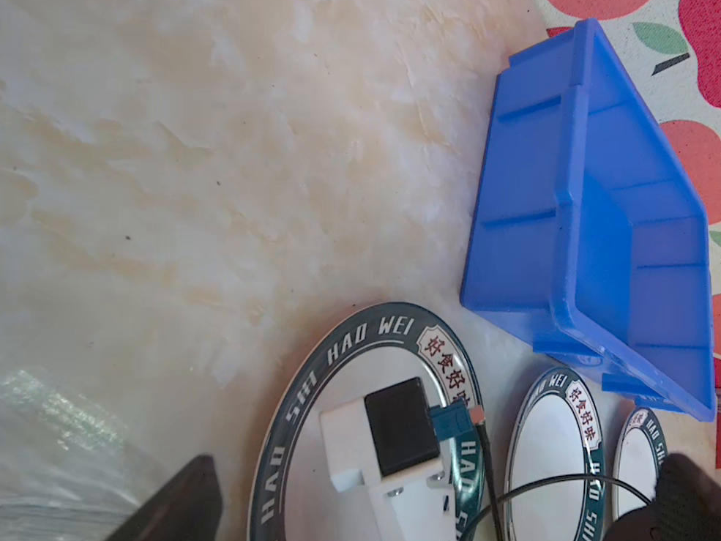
Q1. How far off is the point at <397, 509> from whoever took this picture?
Options: 5 cm | 10 cm | 21 cm
A1. 21 cm

Q2. From the camera's point of view, is the point at <56, 498> or the point at <613, 31> farther away?
Options: the point at <56, 498> | the point at <613, 31>
A2. the point at <613, 31>

Q3. How far into the scene is the point at <224, 241>, counting from the camera?
Options: 26 cm | 48 cm
A3. 26 cm

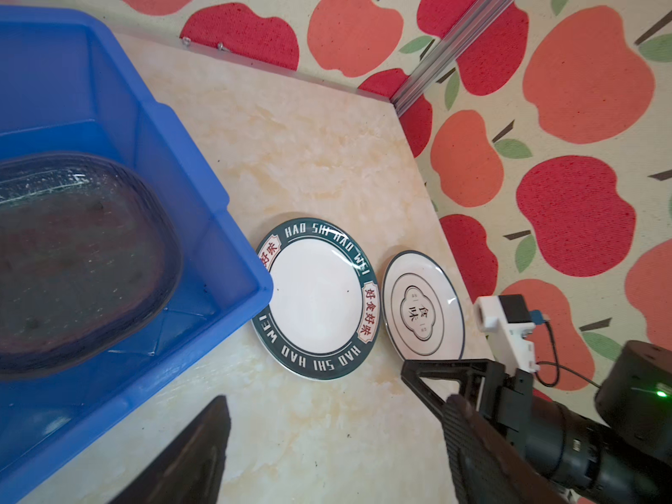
Q4. How far off is the point at <300, 317> from whoever took this picture?
Options: 15 cm | 33 cm
A4. 33 cm

Q5. From the camera's point of view, is the point at <414, 100> or the point at <581, 58> farther away?
Options: the point at <414, 100> | the point at <581, 58>
A5. the point at <414, 100>

Q6. How far into the scene is the point at <282, 375>, counting from the camera?
Options: 6 cm | 14 cm | 30 cm
A6. 30 cm

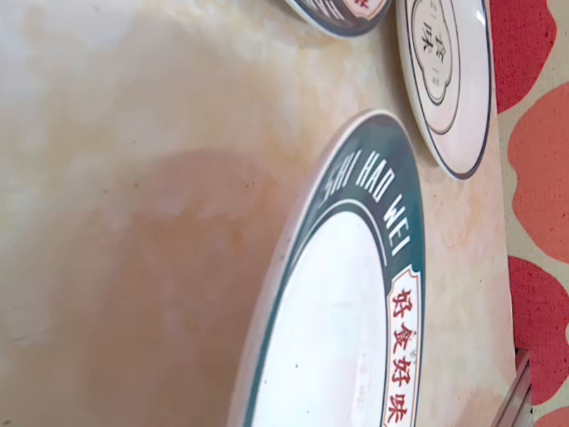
Q7. How far off is the point at <120, 426> from whoever took this picture?
Options: 1 cm | 13 cm | 3 cm | 6 cm
A7. 13 cm

Q8. From the camera's point of view, is the point at <102, 150> or the point at <455, 408> farther away?
Options: the point at <102, 150> | the point at <455, 408>
A8. the point at <455, 408>

Q9. How far into the scene is the point at <451, 316>, counting from the camera?
Options: 39 cm | 72 cm
A9. 39 cm

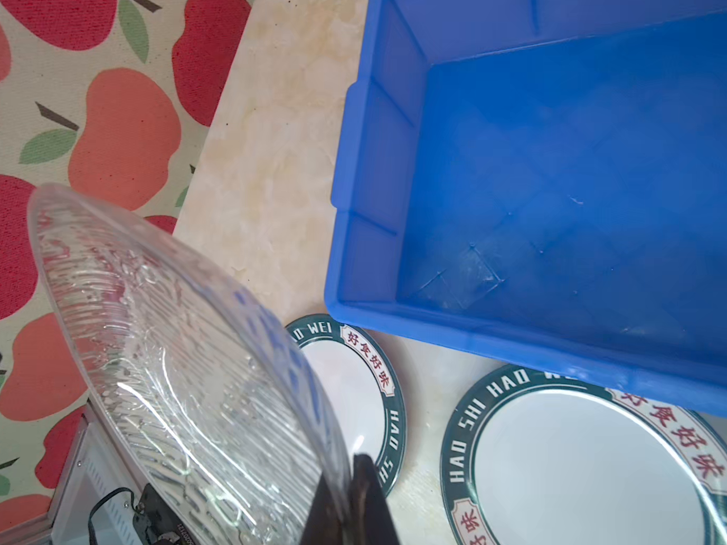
Q10. How far off is the point at <705, 125> from whoever took this picture?
Options: 24 cm | 16 cm
A10. 24 cm

Q11. From the camera's point of view, is the point at <282, 256> or the point at <583, 437> farther away?
Options: the point at <583, 437> | the point at <282, 256>
A11. the point at <282, 256>

Q12. How far into the scene is the point at <607, 371>, counting from the camera?
Options: 18 cm | 5 cm | 9 cm | 35 cm
A12. 18 cm

